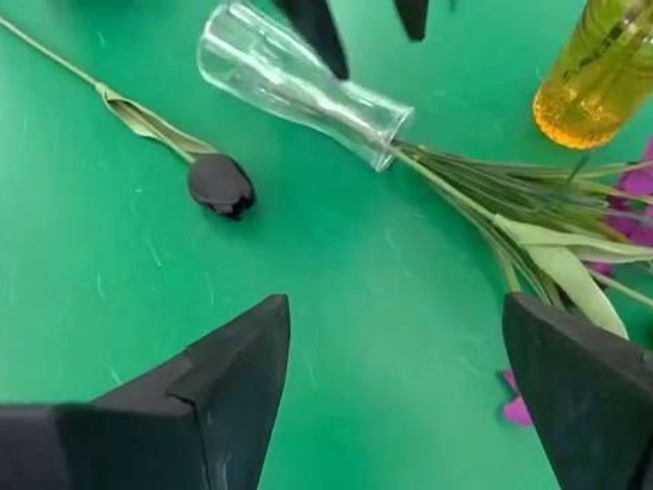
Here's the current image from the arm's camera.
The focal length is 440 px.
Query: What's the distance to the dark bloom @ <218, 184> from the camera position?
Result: ~27.2 centimeters
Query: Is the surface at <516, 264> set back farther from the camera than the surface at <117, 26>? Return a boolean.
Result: false
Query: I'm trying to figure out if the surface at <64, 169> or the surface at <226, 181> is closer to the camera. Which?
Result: the surface at <226, 181>
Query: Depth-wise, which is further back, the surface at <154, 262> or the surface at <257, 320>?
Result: the surface at <154, 262>
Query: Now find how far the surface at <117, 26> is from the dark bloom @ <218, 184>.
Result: ~20.2 centimeters
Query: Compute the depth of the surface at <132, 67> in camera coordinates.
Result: ~35.2 centimeters
